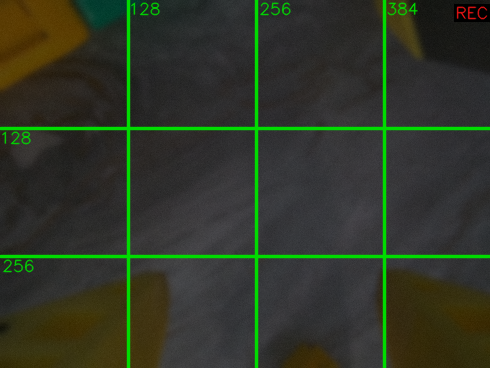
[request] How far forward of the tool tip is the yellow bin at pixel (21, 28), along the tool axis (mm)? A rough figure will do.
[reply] 70 mm.
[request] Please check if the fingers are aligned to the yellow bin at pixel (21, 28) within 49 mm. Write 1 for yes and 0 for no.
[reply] 0
